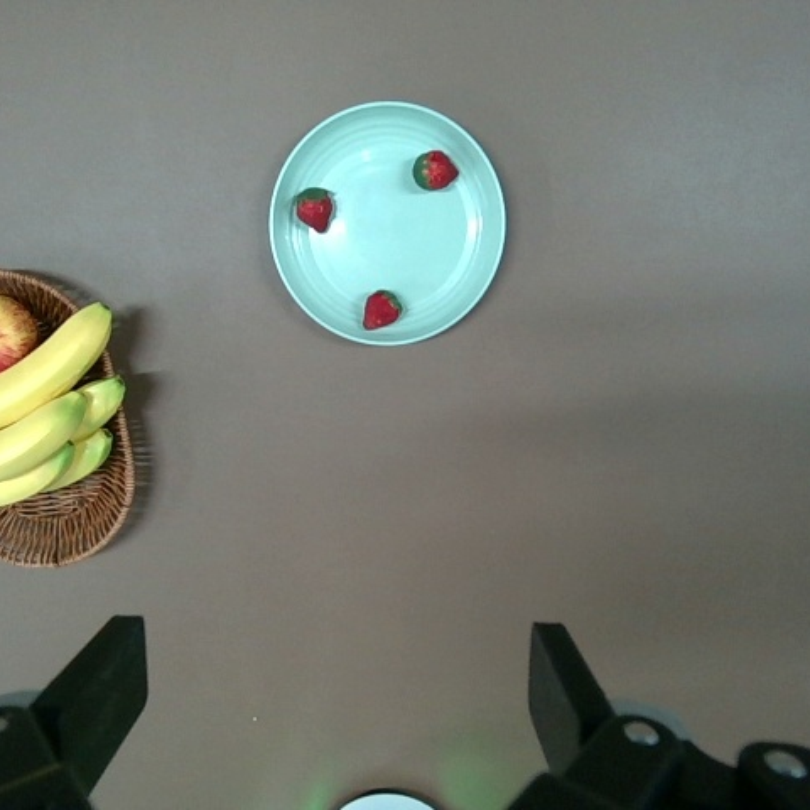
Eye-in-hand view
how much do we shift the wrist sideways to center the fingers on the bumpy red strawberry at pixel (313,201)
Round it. Left by 5 cm
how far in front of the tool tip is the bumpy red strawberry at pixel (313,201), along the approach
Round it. About 39 cm
